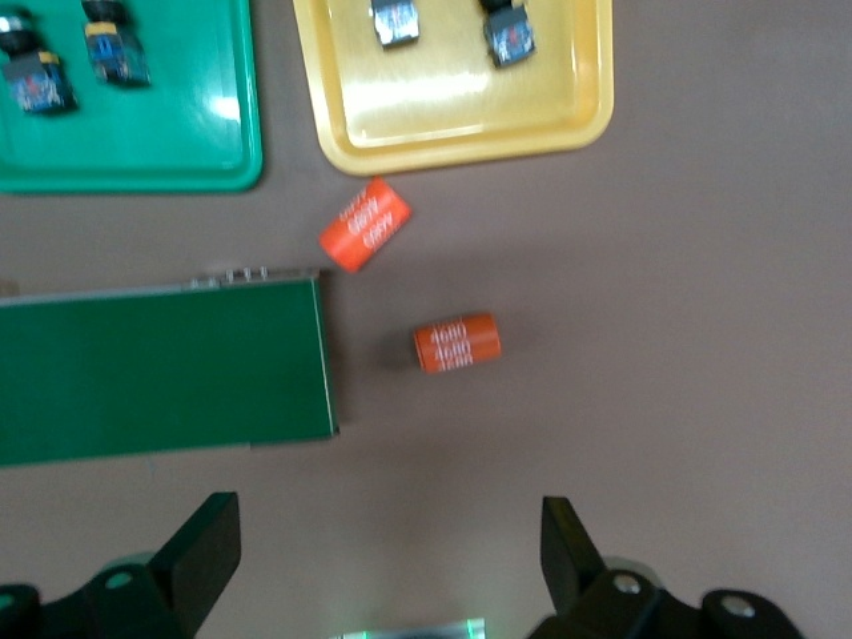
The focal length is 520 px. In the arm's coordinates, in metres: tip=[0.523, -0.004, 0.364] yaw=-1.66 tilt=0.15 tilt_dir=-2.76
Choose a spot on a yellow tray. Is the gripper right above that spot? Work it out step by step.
Yellow tray: pixel (427, 103)
Where the gripper would land: (389, 290)
Gap right in the picture ≈ 0.040 m
Gap up in the picture ≈ 0.175 m
Picture right, in the arm's axes = (cos(yaw), sin(yaw)) = (cos(-1.66), sin(-1.66)) = (-0.089, -0.996)
Picture up, in the arm's axes = (-sin(yaw), cos(yaw)) = (0.996, -0.089)
Move = gap right * picture right + gap up * picture up = 0.040 * (-0.089, -0.996) + 0.175 * (0.996, -0.089) = (0.171, -0.055) m
Goal = tip + move = (0.523, -0.004) + (0.171, -0.055) = (0.694, -0.059) m
Length of the move = sqrt(0.171^2 + (-0.055)^2) = 0.180 m
Lined up (within 0.02 m)? 0.180 >= 0.02, so no
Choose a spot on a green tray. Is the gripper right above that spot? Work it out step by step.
Green tray: pixel (184, 132)
Where the gripper would land: (389, 290)
Gap right in the picture ≈ -0.182 m
Gap up in the picture ≈ 0.150 m
Picture right, in the arm's axes = (cos(yaw), sin(yaw)) = (cos(-1.66), sin(-1.66)) = (-0.089, -0.996)
Picture up, in the arm's axes = (-sin(yaw), cos(yaw)) = (0.996, -0.089)
Move = gap right * picture right + gap up * picture up = -0.182 * (-0.089, -0.996) + 0.150 * (0.996, -0.089) = (0.166, 0.168) m
Goal = tip + move = (0.523, -0.004) + (0.166, 0.168) = (0.689, 0.164) m
Length of the move = sqrt(0.166^2 + 0.168^2) = 0.236 m
Lined up (within 0.02 m)? 0.236 >= 0.02, so no
